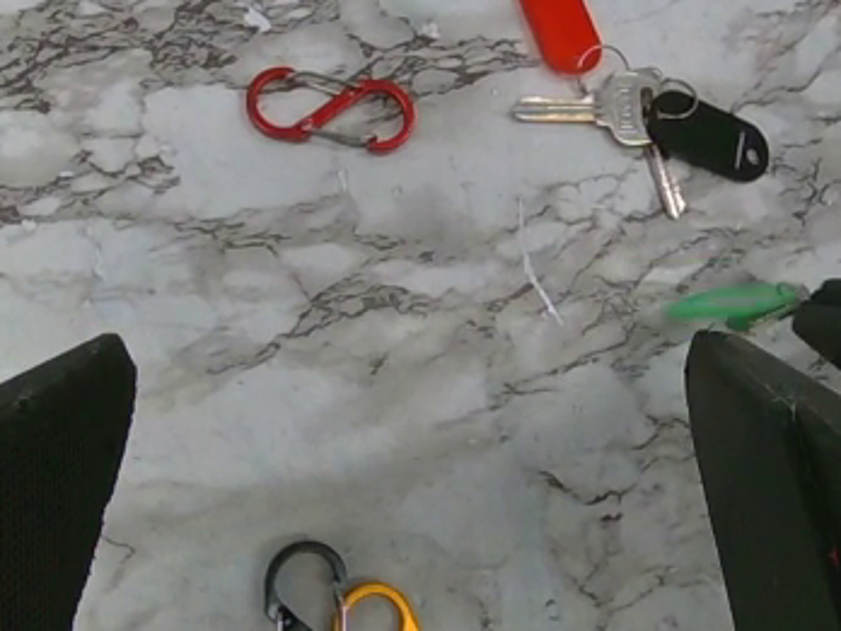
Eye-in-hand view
Input: Scanning the image left to right, which of the red tag @ (552,1) or the black tag @ (692,129) would the arm reach last?
(1) the red tag
(2) the black tag
Output: (2) the black tag
Input: Sweeping across the image from its right edge, which of the red tag @ (552,1) or the black tag @ (692,129) would the gripper draw level with first?
(1) the red tag
(2) the black tag
Output: (2) the black tag
